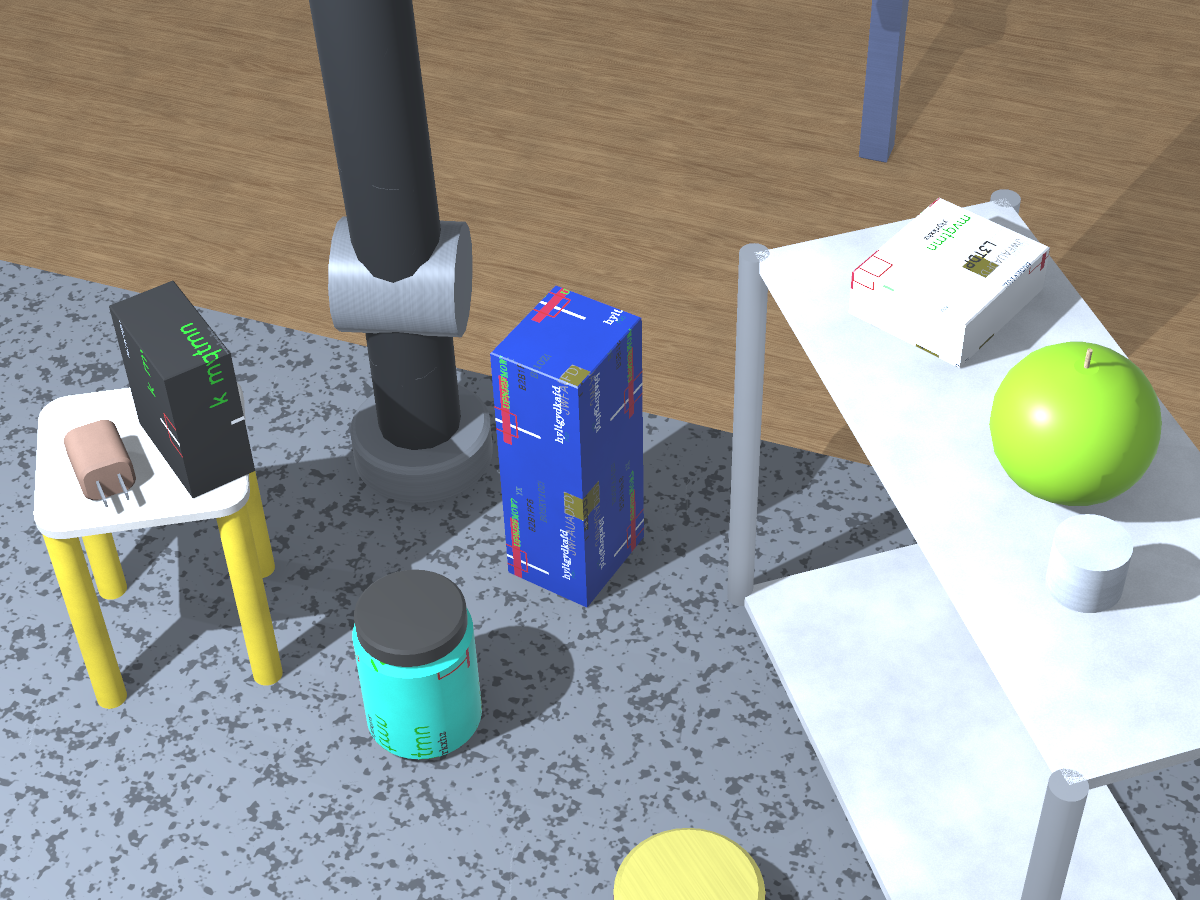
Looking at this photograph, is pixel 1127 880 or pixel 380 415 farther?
pixel 380 415

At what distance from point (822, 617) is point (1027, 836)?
0.657ft

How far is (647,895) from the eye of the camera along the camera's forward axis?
42.51 inches

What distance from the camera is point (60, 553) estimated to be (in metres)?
1.125

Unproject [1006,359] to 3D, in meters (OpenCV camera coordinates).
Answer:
(0.212, -0.047, 1.011)

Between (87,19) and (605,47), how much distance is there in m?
0.820

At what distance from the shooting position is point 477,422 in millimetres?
1356

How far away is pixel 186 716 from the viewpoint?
4.006 feet

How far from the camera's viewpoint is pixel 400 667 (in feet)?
3.711

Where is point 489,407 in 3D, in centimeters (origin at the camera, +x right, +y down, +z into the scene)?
(-8.1, -3.1, 141.8)

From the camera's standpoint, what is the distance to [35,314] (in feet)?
4.936

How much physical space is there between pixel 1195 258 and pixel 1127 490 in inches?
67.92

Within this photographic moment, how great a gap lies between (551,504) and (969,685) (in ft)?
0.937

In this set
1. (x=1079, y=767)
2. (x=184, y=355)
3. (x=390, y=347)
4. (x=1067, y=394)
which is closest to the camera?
(x=1079, y=767)

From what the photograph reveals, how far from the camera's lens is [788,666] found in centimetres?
122.8

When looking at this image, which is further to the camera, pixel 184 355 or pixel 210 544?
pixel 210 544

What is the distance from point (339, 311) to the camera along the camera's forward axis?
4.077 ft

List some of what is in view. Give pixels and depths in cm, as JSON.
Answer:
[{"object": "cylinder", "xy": [1088, 563], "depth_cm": 87.0}]
